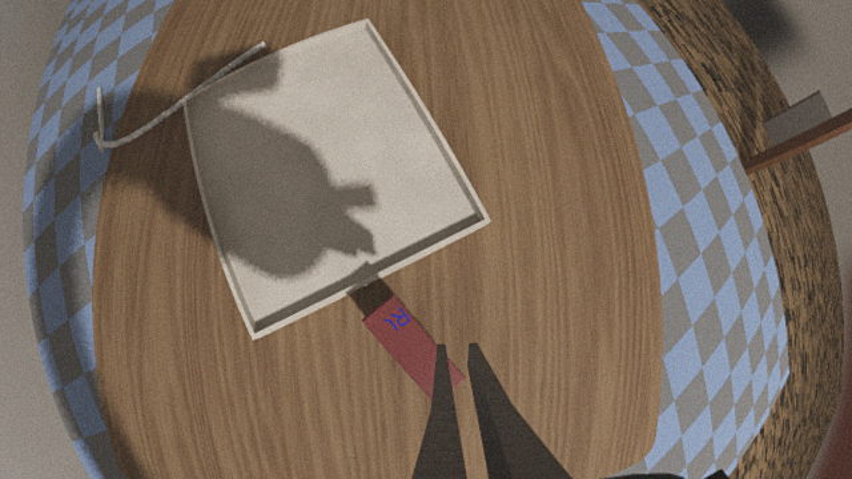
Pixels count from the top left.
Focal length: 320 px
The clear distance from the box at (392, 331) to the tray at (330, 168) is 0.4 inches.
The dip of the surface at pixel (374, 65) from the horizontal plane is 0°.
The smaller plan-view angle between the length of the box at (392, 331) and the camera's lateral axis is 50°.
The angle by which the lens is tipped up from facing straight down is 13°.
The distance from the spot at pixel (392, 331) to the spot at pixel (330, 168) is 4.1 inches.
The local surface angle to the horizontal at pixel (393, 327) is 0°.
